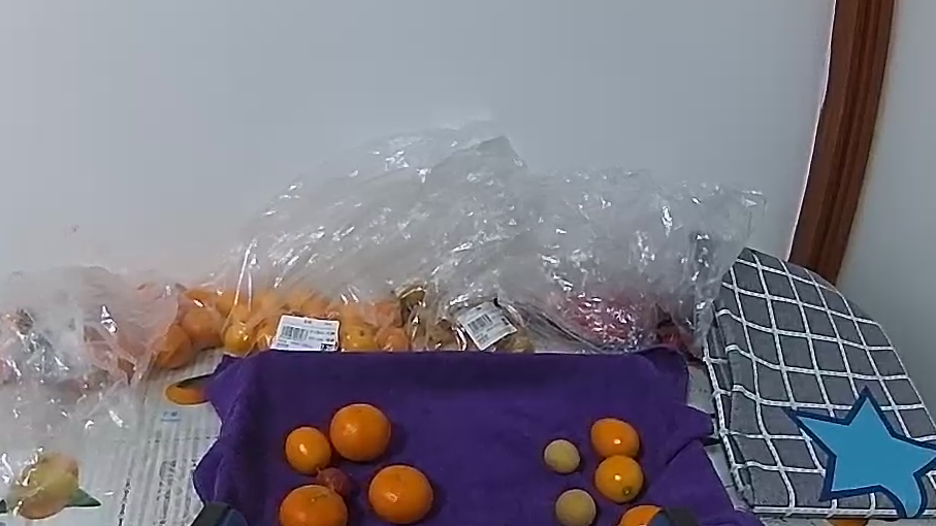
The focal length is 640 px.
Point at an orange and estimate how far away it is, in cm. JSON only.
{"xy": [396, 494], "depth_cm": 39.4}
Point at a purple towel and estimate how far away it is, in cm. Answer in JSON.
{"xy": [477, 420], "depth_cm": 50.0}
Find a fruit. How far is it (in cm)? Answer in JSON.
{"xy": [362, 433], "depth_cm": 43.5}
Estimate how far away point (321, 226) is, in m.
0.578
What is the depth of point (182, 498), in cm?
40.6
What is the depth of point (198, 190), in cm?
57.7
